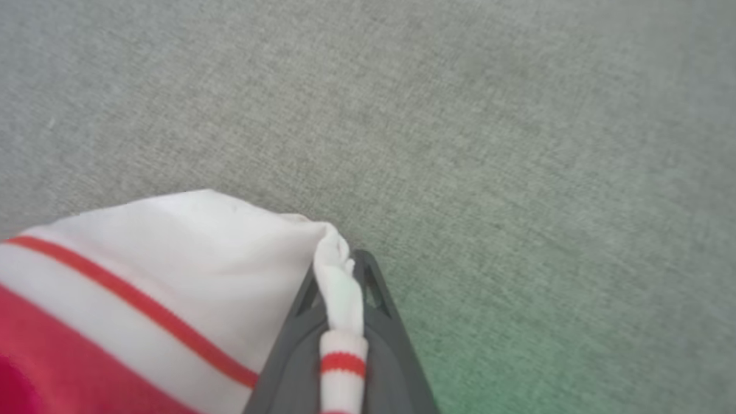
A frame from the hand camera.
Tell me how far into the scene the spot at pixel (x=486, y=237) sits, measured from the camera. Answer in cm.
10.5

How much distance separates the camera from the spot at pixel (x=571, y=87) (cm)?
11.9

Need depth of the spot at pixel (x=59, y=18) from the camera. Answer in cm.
12.2

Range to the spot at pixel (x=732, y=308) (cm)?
10.3

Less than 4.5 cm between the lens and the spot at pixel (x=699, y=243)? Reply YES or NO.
NO

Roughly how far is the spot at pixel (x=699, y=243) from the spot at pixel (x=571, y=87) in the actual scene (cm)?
5.7

